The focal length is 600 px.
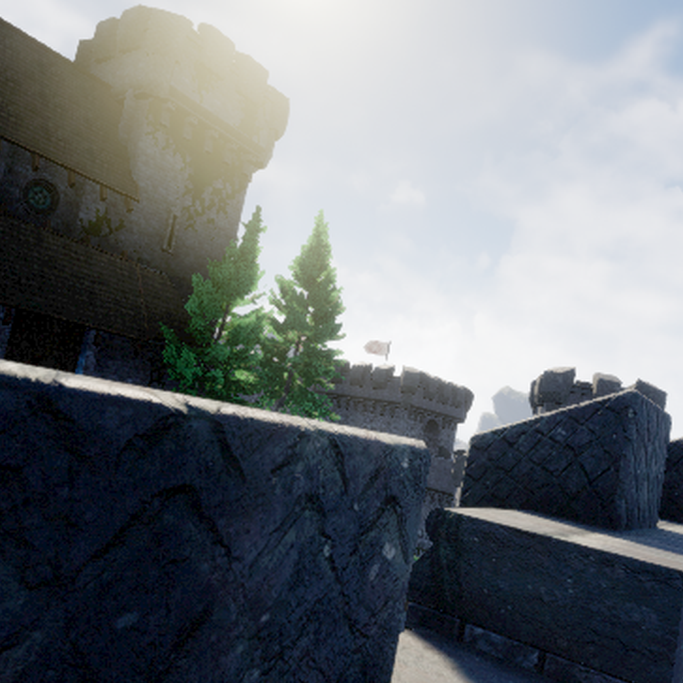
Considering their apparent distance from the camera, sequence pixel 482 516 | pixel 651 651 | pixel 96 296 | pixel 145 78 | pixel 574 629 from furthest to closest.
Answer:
pixel 145 78 > pixel 96 296 > pixel 482 516 > pixel 574 629 > pixel 651 651

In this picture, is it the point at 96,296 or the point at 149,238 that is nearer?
the point at 96,296

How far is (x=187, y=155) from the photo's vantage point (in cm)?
2946

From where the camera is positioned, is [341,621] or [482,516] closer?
[341,621]

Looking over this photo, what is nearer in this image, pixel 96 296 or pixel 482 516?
pixel 482 516

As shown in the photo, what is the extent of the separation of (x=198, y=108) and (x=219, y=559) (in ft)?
100

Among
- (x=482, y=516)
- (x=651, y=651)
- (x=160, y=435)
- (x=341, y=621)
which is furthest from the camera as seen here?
(x=482, y=516)

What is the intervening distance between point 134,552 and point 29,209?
2634cm

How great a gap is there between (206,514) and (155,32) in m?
30.5

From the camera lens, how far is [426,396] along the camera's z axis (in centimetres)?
5122

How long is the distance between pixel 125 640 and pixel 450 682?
1.85 meters

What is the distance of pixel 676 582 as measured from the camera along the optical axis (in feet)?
8.11

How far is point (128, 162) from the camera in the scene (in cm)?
2797

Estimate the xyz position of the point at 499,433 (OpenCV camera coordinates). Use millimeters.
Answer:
(1250, 733, 4576)

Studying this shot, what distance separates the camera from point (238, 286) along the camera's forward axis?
23.5 m

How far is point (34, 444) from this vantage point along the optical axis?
0.99 m

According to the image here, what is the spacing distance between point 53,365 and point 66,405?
2329 cm

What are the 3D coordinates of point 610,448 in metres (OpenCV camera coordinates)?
(1.90, 0.76, 4.02)

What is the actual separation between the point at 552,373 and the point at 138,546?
3520 cm

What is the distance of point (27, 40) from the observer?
2693 cm

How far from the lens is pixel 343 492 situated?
1.58 m

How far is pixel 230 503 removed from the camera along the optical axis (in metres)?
1.29

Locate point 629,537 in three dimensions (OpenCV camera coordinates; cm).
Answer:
(180, 123, 354)
